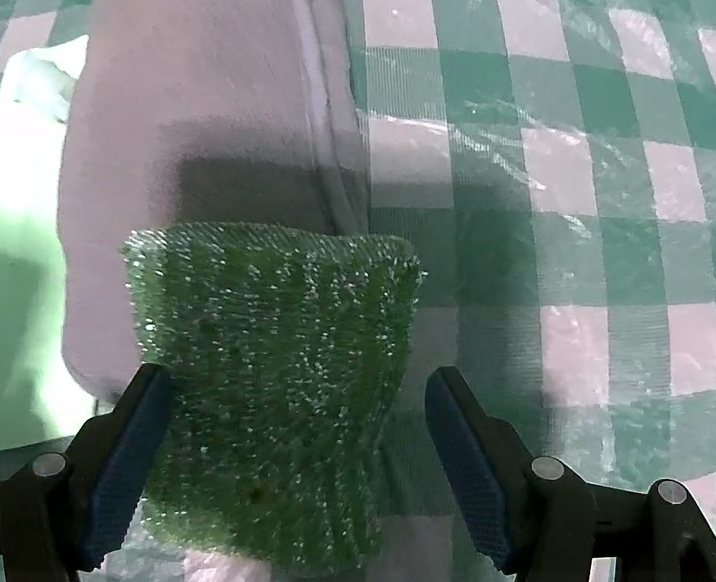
Input: What's the distance from my viewpoint to the spot at (662, 420)?
Output: 144mm
Input: Say the depth of the spot at (677, 442).
Output: 143mm
Input: How far away does the spot at (482, 42) sit from the point where this was shot?
Output: 168mm
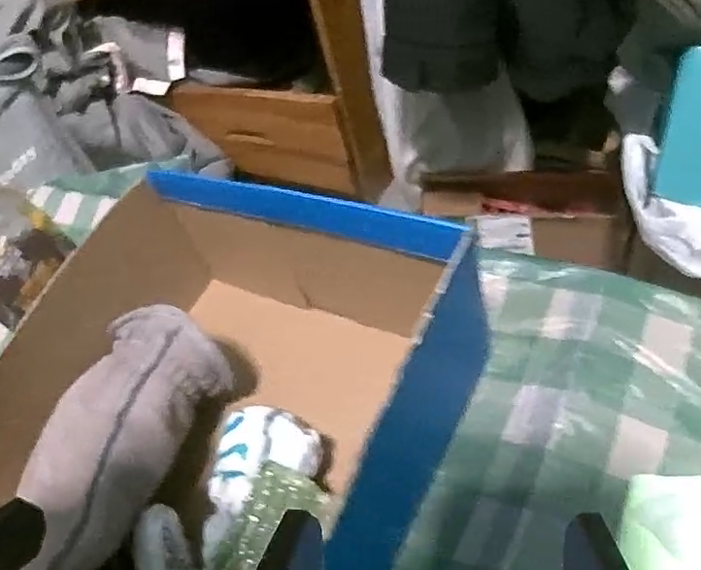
Input: What's the distance from my viewpoint to the spot at (378, 354)?
Output: 366mm
Input: Say the depth of the spot at (68, 370).
Output: 345mm
Input: How far away does the spot at (484, 133) sit from the point where this was shot?
Output: 793mm
